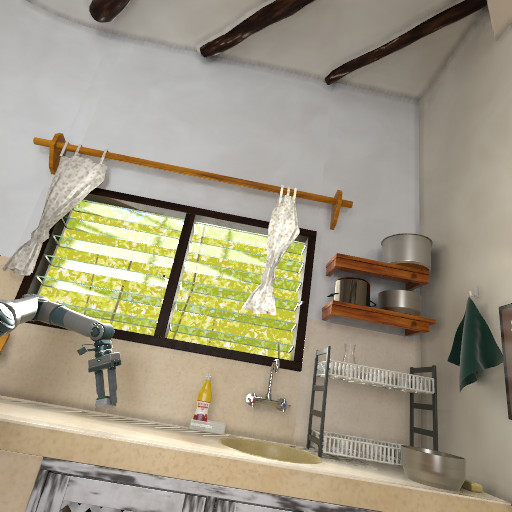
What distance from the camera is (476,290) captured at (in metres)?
1.566

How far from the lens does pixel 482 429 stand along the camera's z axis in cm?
138.6

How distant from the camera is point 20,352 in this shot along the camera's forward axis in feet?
5.587

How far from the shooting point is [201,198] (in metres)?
2.102

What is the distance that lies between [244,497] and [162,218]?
259.60 inches

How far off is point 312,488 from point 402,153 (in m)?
2.092

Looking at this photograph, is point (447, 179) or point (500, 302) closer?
point (500, 302)

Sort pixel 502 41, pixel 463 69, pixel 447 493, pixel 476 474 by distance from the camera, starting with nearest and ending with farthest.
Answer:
pixel 447 493 < pixel 476 474 < pixel 502 41 < pixel 463 69

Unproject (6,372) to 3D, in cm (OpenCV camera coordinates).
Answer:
(-119.5, 55.8, 166.6)

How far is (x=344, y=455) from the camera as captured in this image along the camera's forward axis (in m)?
1.457

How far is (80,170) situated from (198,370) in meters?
1.283

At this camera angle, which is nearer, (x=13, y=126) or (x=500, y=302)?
(x=500, y=302)

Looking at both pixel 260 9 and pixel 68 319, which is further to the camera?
pixel 260 9

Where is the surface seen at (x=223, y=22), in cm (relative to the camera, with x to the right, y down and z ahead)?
(-21.2, -152.0, 226.4)

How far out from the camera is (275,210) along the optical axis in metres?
2.012

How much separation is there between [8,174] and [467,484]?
266.8 cm

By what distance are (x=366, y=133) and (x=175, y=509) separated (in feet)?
7.688

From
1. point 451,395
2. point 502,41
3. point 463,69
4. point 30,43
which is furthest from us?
point 30,43

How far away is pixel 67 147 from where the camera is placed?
200.7 cm

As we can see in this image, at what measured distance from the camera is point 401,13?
203.8 centimetres

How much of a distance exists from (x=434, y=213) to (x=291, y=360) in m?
1.200

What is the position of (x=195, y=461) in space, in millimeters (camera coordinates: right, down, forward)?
(-197, 669, 1133)

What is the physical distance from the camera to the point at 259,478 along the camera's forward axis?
3.727 feet
